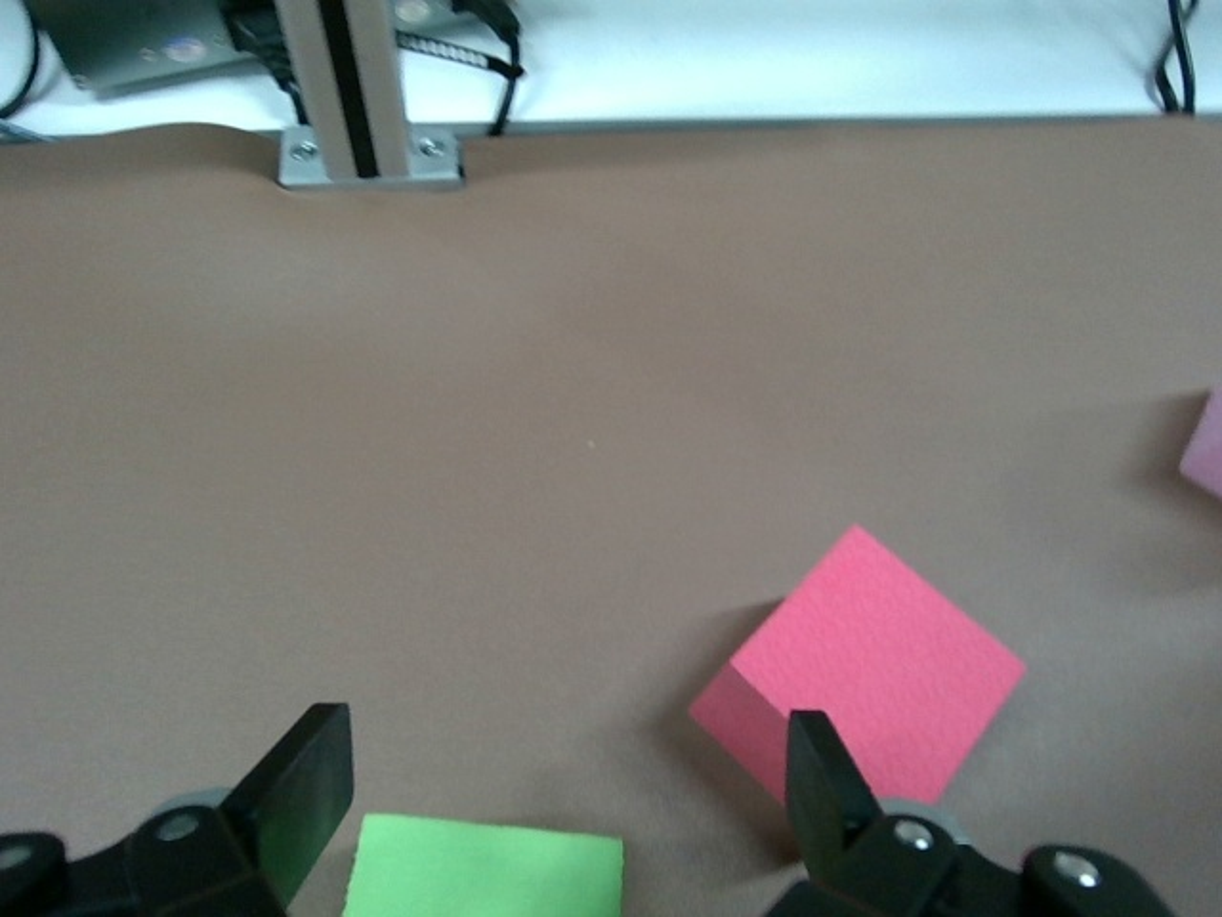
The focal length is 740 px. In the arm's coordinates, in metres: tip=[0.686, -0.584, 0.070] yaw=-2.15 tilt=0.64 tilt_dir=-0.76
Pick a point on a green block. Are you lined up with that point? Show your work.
Green block: pixel (422, 868)
Spot straight below the gripper: (555, 793)
Offset right in the picture ≈ -0.032 m
Offset up in the picture ≈ -0.023 m
Picture right, in the arm's axes = (cos(yaw), sin(yaw)) = (cos(-2.15), sin(-2.15)) = (-0.547, -0.837)
Picture up, in the arm's axes = (-sin(yaw), cos(yaw)) = (0.837, -0.547)
Move = offset right · picture right + offset up · picture up = -0.032 · (-0.547, -0.837) + (-0.023) · (0.837, -0.547) = (-0.002, 0.039) m
Goal = tip + move = (0.686, -0.584) + (-0.002, 0.039) = (0.684, -0.545) m
Length of the move = √((-0.002)² + 0.039²) = 0.039 m
Lined up (within 0.02 m)? 0.039 ≥ 0.02, so no
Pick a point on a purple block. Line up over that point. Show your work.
Purple block: pixel (1194, 469)
Spot straight below the gripper: (555, 793)
Offset right in the picture ≈ 0.270 m
Offset up in the picture ≈ 0.125 m
Picture right, in the arm's axes = (cos(yaw), sin(yaw)) = (cos(-2.15), sin(-2.15)) = (-0.547, -0.837)
Picture up, in the arm's axes = (-sin(yaw), cos(yaw)) = (0.837, -0.547)
Move = offset right · picture right + offset up · picture up = 0.270 · (-0.547, -0.837) + 0.125 · (0.837, -0.547) = (-0.043, -0.294) m
Goal = tip + move = (0.686, -0.584) + (-0.043, -0.294) = (0.643, -0.878) m
Length of the move = √((-0.043)² + (-0.294)²) = 0.297 m
Lined up before the move (within 0.02 m)? 0.297 ≥ 0.02, so no
